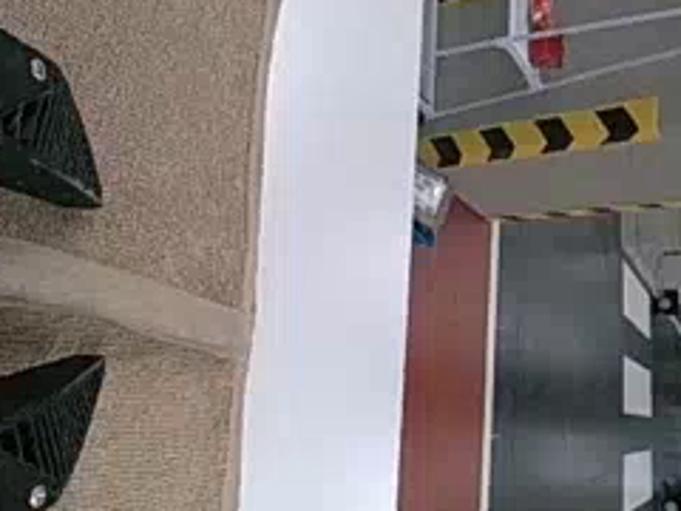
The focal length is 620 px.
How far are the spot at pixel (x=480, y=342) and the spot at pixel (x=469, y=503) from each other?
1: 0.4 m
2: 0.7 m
2
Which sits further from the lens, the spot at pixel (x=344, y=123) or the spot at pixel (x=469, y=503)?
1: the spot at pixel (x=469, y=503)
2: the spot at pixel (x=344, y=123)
1
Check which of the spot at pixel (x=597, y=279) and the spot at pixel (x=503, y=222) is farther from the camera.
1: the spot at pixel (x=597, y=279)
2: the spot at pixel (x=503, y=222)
1
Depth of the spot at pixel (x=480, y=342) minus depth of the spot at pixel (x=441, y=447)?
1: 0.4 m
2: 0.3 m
1
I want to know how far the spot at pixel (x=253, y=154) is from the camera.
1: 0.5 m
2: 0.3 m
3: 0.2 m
2
